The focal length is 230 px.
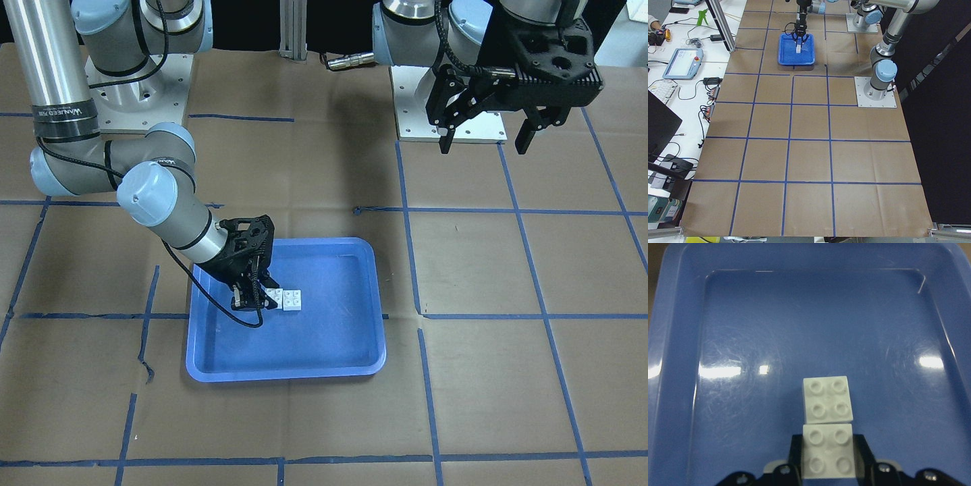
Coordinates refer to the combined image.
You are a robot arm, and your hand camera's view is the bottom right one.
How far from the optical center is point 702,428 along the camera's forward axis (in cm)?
16.9

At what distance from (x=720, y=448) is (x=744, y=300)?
127mm

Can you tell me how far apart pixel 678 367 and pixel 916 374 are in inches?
7.39

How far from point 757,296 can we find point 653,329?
8.9cm

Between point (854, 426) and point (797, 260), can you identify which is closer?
point (854, 426)

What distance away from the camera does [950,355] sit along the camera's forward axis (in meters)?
0.209

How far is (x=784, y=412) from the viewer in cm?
17.8

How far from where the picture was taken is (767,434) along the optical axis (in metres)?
0.171

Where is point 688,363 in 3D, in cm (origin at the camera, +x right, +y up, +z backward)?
(-9.4, 0.1, -18.0)

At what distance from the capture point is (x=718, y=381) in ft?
0.602

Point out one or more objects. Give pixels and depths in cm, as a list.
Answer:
- blue tray (678,293): 18.3 cm

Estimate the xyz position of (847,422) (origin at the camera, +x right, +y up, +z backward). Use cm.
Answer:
(2.6, -4.1, -16.6)

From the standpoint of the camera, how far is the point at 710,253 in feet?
0.687

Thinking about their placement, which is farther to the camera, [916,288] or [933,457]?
[916,288]

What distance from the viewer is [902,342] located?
21.1 cm

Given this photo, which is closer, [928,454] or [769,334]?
[928,454]

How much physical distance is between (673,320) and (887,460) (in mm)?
185

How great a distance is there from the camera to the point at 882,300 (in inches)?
8.94
